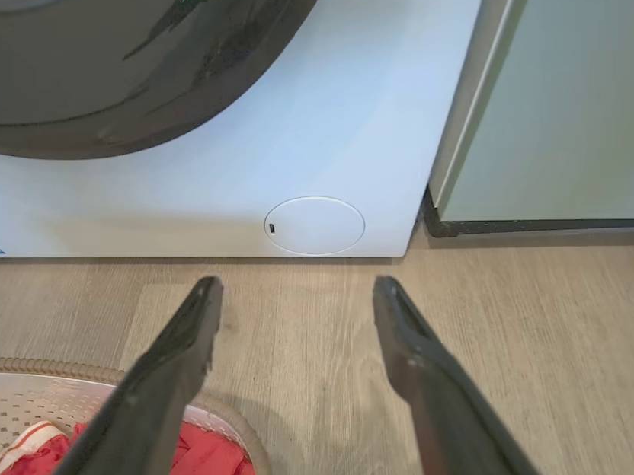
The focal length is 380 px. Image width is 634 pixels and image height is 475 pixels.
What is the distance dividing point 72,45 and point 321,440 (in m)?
0.406

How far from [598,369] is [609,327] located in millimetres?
59

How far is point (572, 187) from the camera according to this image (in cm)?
39.9

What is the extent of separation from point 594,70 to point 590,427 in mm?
346

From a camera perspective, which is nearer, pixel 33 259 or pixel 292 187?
pixel 292 187

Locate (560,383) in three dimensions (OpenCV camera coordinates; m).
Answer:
(0.263, 0.158, 0.423)

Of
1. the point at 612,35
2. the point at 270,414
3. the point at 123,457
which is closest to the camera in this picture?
the point at 123,457

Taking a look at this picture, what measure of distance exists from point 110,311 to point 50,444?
0.556ft

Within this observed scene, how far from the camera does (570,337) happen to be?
453 mm

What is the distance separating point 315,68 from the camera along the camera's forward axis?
263 millimetres

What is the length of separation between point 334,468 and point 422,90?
14.10 inches

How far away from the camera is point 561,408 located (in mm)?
409

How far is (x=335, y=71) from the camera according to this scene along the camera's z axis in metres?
0.266

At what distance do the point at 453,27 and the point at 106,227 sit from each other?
1.313ft

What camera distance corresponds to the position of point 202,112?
9.63 inches

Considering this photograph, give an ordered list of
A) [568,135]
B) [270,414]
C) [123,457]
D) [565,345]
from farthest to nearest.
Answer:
1. [565,345]
2. [270,414]
3. [568,135]
4. [123,457]

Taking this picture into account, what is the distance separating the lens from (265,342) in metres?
0.451

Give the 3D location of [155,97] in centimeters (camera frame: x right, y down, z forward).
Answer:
(-10.7, -9.2, 23.9)

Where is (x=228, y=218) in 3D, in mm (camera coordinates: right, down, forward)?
(-97, -20, 408)

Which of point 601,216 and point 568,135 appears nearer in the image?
point 568,135

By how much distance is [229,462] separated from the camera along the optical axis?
0.293 meters

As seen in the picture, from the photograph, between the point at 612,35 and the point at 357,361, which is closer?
the point at 612,35

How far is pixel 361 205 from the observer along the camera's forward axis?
394 millimetres
